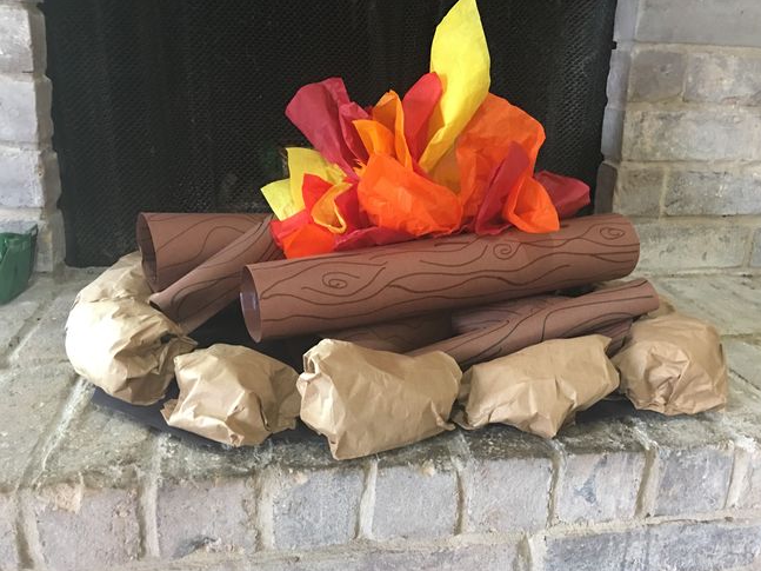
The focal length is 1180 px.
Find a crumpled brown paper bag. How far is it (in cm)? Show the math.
Position in the image: (375, 397)
Edges: (301, 396), (455, 398)
Apparent size = √((455 - 301)² + (398 - 396)²) = 154 px
Actual size ≈ 15.8 cm
Distance = focal length · actual size / apparent size = 1180 · 15.8 / 154 = 121.1 cm
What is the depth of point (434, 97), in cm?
136.0
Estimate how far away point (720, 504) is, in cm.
132.5
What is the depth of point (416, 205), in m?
1.334
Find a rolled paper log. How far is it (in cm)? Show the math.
Position in the image: (432, 274)
Edges: (241, 306), (636, 243)
Apparent size = √((636 - 241)² + (306 - 243)²) = 400 px
Actual size ≈ 45.4 cm
Distance = focal length · actual size / apparent size = 1180 · 45.4 / 400 = 133.9 cm
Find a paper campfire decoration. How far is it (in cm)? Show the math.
Position in the image: (395, 283)
Edges: (75, 306), (706, 325)
Apparent size = √((706 - 75)² + (325 - 306)²) = 631 px
Actual size ≈ 72.0 cm
Distance = focal length · actual size / apparent size = 1180 · 72.0 / 631 = 134.6 cm
